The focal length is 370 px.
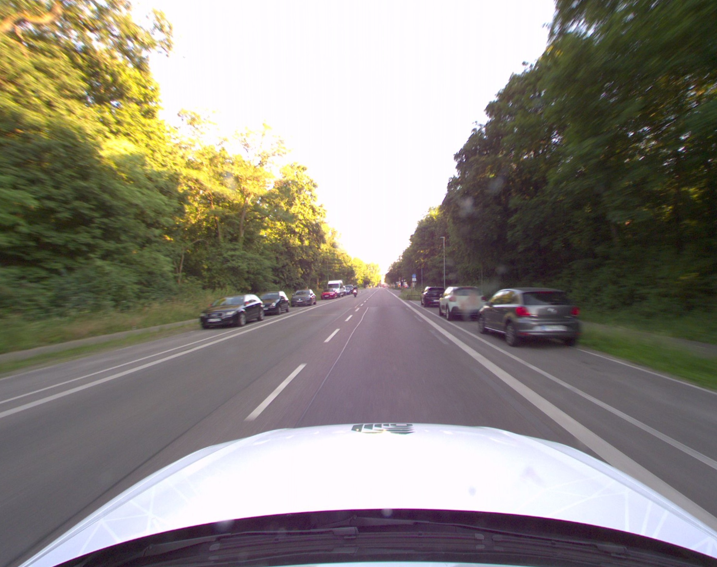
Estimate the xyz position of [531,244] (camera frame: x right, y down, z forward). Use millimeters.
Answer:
(10445, -2353, 21904)

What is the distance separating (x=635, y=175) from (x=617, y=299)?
236 inches

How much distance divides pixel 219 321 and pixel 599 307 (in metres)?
16.4

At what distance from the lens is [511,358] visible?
24.7 feet

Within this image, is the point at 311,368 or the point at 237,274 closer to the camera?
the point at 311,368

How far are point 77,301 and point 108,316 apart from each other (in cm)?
135

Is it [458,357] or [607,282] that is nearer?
[458,357]

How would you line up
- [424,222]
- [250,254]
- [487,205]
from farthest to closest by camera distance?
[424,222] → [250,254] → [487,205]

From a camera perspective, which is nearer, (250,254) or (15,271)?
(15,271)

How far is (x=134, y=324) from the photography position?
1831cm

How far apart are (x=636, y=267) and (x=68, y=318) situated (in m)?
22.9

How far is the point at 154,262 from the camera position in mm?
23796

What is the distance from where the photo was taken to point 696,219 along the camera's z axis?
19368 mm

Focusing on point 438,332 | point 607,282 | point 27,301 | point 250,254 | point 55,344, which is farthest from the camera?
point 250,254

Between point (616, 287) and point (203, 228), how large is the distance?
41107 millimetres

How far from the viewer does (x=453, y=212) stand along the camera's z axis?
25.6 meters

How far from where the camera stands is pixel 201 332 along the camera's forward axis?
14970 millimetres

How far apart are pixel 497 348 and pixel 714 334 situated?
246 inches

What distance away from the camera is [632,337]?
8.30m

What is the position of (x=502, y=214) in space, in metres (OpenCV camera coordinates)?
(9.46, -4.46, 23.95)

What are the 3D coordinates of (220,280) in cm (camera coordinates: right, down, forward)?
(-1264, -22, 3523)

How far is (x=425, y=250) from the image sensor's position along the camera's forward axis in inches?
2858

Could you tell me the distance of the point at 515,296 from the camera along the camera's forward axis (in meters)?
8.99
